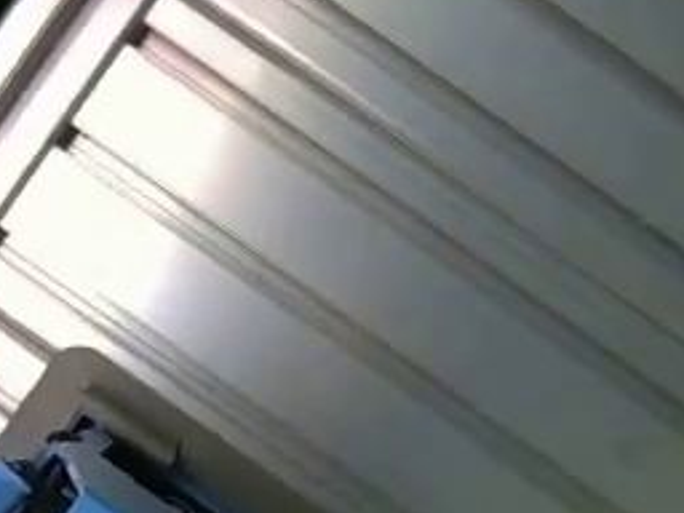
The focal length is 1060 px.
The camera is separated from pixel 407,65 by 350 mm.
Pixel 217,337 lies at roughly 334 mm from the camera.
In camera coordinates, pixel 466,156 has a depth of 349 mm.
The camera sees pixel 578,359 at a depth of 348 mm.
The straight-line distance between pixel 476,118 and pixel 525,118 is 15 mm.
The camera's distance to pixel 223,455 comes out to 327 mm.
Measured from the camera, pixel 476,118 is 352 mm away.
The z-distance from the camera to pixel 525,118 is 353 mm.
